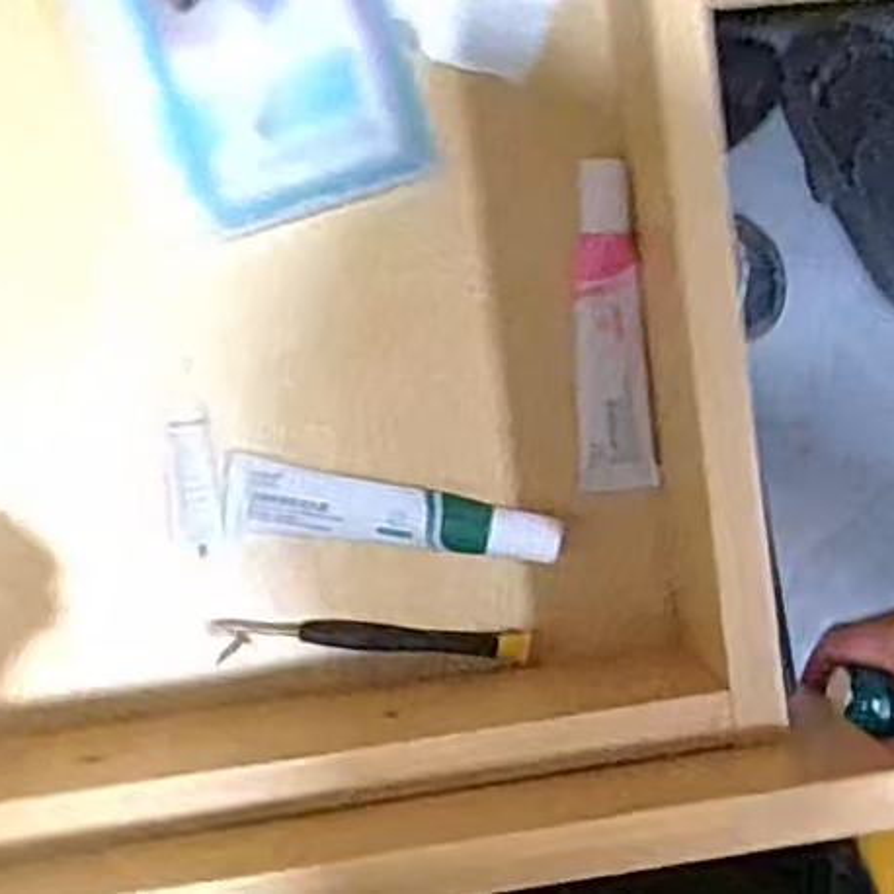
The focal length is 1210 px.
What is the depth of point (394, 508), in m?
0.42
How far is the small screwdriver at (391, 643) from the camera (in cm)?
43.8
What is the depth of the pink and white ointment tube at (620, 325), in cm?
43.7
